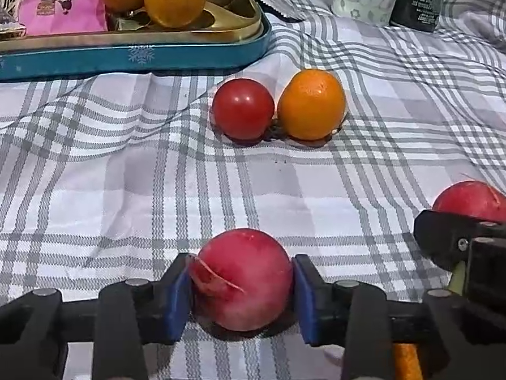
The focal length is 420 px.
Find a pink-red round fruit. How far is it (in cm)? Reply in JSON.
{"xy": [243, 277], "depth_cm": 13.3}
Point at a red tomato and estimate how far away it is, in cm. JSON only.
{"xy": [244, 107], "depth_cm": 22.2}
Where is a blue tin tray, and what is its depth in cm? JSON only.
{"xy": [73, 59], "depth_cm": 24.6}
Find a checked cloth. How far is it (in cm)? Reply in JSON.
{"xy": [16, 204], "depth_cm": 17.5}
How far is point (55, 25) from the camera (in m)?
0.25
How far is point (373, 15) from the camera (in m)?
0.40
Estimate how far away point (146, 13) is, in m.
0.27
